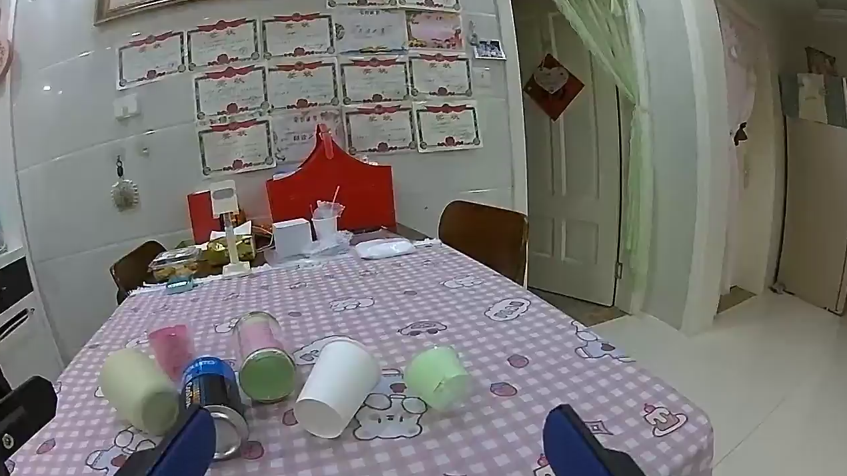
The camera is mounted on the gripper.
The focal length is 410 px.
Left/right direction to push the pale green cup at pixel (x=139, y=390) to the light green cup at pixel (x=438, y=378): right.
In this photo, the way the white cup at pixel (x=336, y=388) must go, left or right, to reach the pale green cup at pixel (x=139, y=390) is left.
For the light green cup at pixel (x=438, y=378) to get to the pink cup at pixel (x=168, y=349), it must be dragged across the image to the left.
